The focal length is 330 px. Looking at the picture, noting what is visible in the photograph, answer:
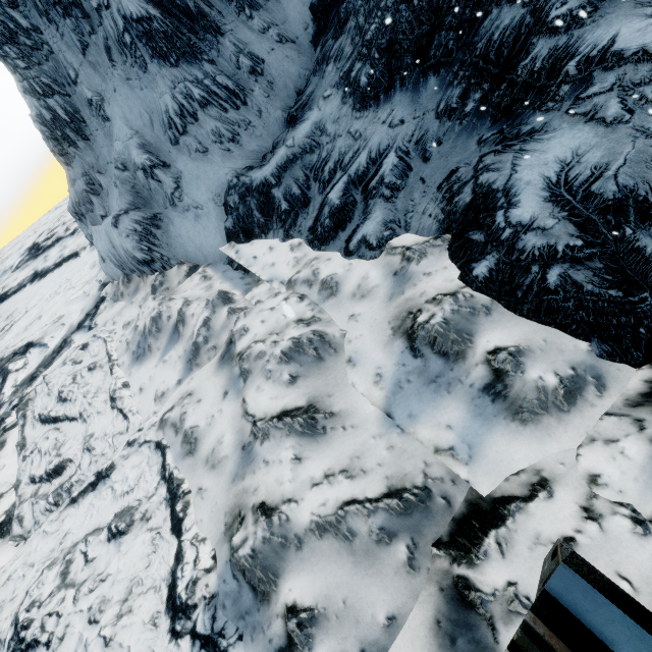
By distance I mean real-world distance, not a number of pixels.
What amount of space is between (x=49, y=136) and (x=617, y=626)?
68.4 ft

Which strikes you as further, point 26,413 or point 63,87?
point 63,87

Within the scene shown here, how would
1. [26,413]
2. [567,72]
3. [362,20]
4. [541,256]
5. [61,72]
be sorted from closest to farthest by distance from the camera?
1. [541,256]
2. [567,72]
3. [362,20]
4. [26,413]
5. [61,72]

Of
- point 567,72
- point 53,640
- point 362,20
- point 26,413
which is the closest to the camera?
point 567,72

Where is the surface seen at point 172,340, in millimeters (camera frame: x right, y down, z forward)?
(-4913, 473, 10445)

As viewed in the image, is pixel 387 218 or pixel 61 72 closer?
pixel 387 218

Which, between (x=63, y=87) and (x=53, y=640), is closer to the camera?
(x=53, y=640)

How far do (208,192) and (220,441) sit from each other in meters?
9.57

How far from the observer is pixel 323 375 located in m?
7.11

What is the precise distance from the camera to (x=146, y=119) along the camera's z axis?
42.0ft

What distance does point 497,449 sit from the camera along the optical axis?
5016 millimetres

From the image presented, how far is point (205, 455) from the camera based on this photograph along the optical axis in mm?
7352

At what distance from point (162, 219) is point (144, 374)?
627cm

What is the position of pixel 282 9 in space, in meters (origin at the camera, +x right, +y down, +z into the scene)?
(-1.72, -12.55, 12.94)

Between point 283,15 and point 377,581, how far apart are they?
18.2m

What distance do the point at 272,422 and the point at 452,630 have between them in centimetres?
407

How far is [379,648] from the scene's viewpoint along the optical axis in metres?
4.41

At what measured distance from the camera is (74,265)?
775 inches

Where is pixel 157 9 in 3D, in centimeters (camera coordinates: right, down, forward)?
(-582, -1092, 1126)

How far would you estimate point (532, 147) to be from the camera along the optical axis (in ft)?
19.1

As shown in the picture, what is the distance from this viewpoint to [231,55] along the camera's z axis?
489 inches

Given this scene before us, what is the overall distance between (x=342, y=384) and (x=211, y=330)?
4.75m

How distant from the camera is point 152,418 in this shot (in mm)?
8969
